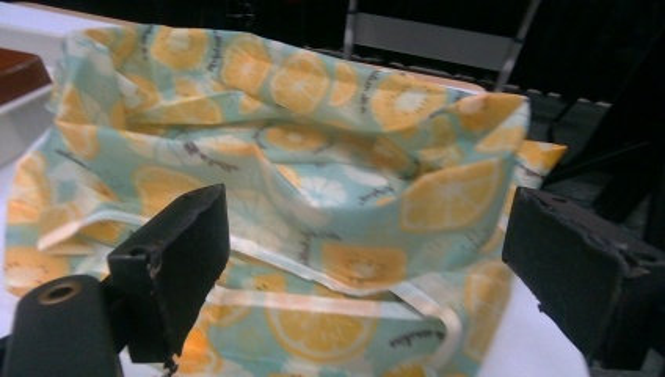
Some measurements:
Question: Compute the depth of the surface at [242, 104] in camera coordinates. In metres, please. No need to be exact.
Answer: 0.28

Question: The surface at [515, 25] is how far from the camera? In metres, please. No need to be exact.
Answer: 1.53

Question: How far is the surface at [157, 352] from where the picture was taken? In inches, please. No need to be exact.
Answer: 3

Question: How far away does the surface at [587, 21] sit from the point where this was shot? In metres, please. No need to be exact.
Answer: 1.68

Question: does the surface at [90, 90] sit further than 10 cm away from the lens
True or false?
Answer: true

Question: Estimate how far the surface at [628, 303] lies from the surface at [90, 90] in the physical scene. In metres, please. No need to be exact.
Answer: 0.24

